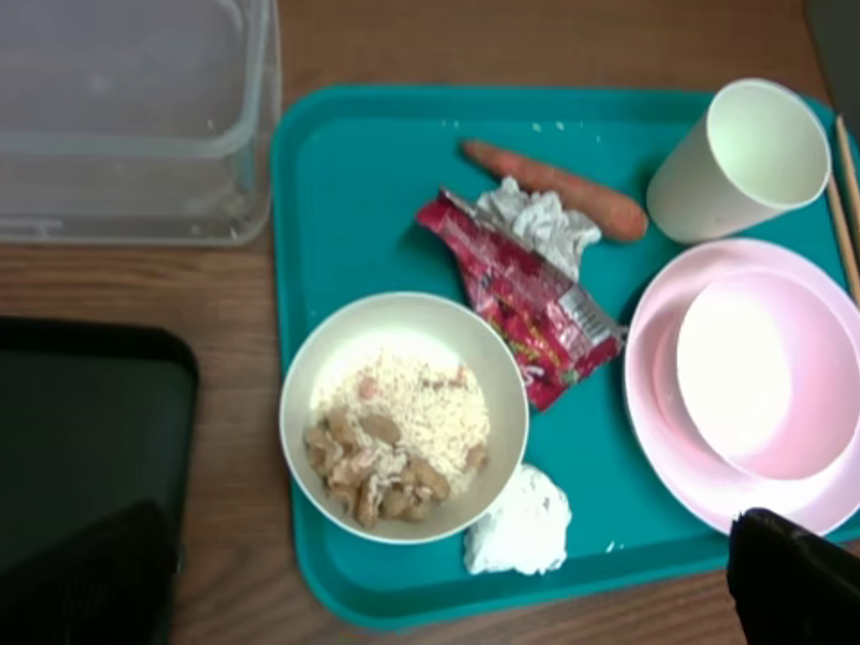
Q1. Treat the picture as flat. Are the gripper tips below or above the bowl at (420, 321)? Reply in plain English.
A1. The gripper tips appear below the bowl at (420, 321) in the picture.

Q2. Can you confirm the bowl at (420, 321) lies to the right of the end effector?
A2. no

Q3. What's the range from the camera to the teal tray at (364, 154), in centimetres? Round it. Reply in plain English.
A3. Seen from the camera, the teal tray at (364, 154) lies at a depth of 36 centimetres.

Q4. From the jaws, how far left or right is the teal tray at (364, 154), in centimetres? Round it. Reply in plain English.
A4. To be in line with the teal tray at (364, 154), the fingertips should slide 6 centimetres left.

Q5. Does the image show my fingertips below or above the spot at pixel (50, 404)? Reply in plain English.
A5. The fingertips appear below the spot at pixel (50, 404) in the image.

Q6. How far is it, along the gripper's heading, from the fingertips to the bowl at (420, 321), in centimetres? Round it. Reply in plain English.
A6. Projected onto the approach axis, the distance from the fingertips to the bowl at (420, 321) comes to 20 centimetres.

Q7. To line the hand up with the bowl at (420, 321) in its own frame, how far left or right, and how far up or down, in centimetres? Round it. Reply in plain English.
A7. To line the gripper up with the bowl at (420, 321) in its own frame, it should move 2 centimetres left and 6 centimetres down.

